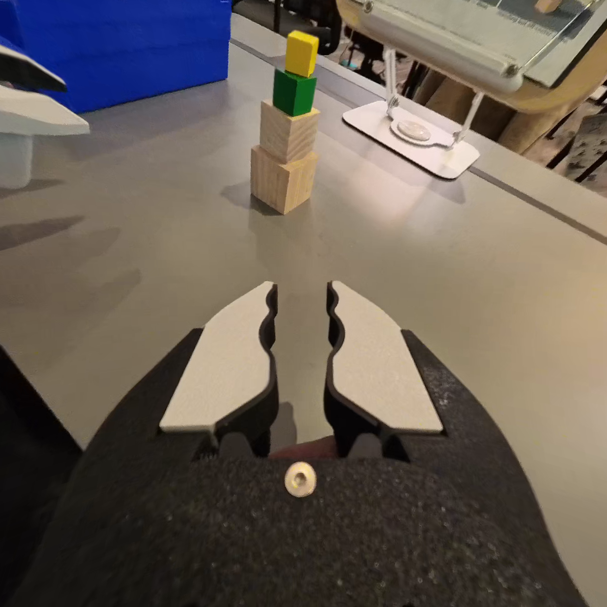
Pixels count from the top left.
Straight-line distance, the surface at (183, 348) to the surface at (125, 101)?
[a] 28.1 centimeters
[b] 44.0 centimeters
Answer: b
Straight-line distance, the surface at (489, 280) to the surface at (588, 44)?
[a] 24.8 centimeters
[b] 43.9 centimeters
Answer: a
Straight-line distance, the surface at (334, 411) to the surface at (517, 55)?
[a] 87.4 centimeters
[b] 21.0 centimeters
[c] 42.9 centimeters
Answer: c
For this image, is the camera closer to the surface at (489, 280) or not, when compared with the surface at (334, 411)?
[a] No
[b] Yes
Answer: a
Estimate depth: the surface at (310, 340).
[a] 13.0 centimeters
[b] 8.1 centimeters
[c] 20.8 centimeters
[d] 33.2 centimeters
Answer: c
How far away from the viewer does the surface at (183, 348) sit?
[a] 22.1 centimeters
[b] 8.4 centimeters
[c] 13.6 centimeters
Answer: b
